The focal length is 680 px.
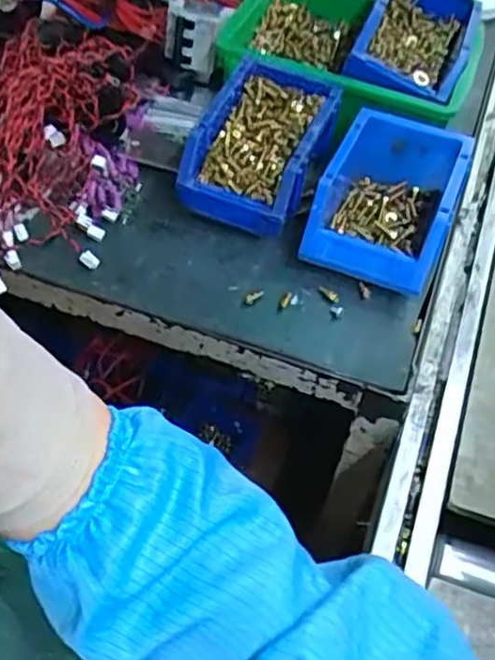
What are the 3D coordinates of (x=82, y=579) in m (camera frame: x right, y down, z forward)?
(-0.070, 0.106, 0.285)

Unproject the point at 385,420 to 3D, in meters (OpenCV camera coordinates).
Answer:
(0.109, 0.072, 0.538)

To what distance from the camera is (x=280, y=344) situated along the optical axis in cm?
54.3

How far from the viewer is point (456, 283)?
24.87 inches

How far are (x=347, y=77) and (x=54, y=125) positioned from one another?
28.2 centimetres

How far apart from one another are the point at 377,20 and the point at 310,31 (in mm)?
101

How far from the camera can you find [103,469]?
0.29 metres

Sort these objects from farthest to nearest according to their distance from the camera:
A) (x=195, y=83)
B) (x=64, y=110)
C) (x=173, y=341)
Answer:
(x=195, y=83)
(x=64, y=110)
(x=173, y=341)

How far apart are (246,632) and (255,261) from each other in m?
0.36

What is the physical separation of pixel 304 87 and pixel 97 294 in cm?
28.3

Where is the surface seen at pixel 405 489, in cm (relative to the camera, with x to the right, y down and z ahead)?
(11.7, 11.8, 50.0)

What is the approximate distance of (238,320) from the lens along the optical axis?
0.55m

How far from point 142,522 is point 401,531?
0.848ft

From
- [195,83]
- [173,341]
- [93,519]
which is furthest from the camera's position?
[195,83]

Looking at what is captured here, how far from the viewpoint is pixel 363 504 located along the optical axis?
2.106 ft

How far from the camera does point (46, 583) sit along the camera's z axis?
0.31 metres

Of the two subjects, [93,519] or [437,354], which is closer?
[93,519]

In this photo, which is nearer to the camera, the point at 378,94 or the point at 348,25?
the point at 378,94

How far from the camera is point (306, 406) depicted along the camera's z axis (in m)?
0.91

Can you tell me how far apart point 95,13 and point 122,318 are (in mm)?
415

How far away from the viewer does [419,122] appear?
625mm

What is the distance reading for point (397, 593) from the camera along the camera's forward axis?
0.34 metres

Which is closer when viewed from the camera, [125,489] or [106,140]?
[125,489]
